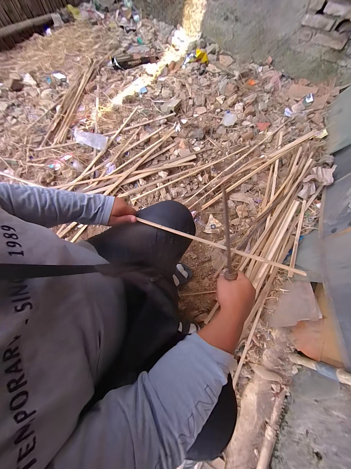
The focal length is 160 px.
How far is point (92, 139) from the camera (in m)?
0.99
